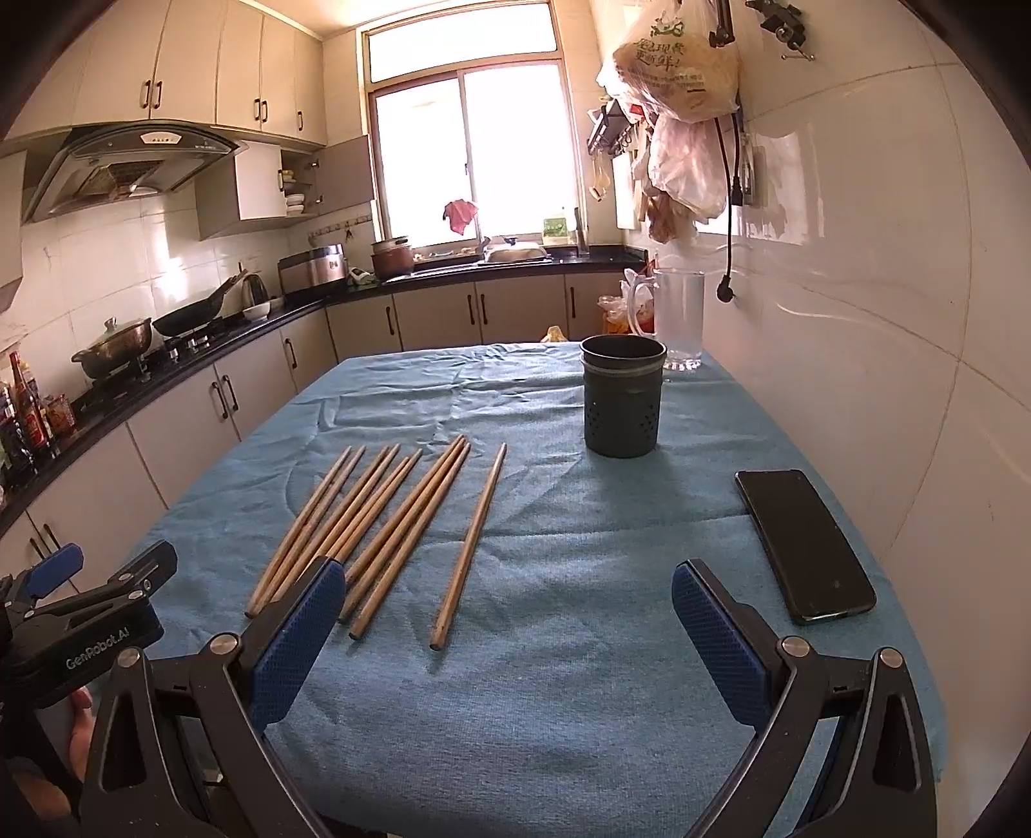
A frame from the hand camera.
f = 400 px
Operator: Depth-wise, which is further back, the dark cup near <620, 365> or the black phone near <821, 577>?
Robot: the dark cup
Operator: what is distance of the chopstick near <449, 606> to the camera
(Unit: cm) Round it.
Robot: 23 cm
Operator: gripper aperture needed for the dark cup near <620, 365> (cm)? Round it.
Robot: 7 cm
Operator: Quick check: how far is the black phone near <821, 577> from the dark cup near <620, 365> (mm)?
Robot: 232 mm
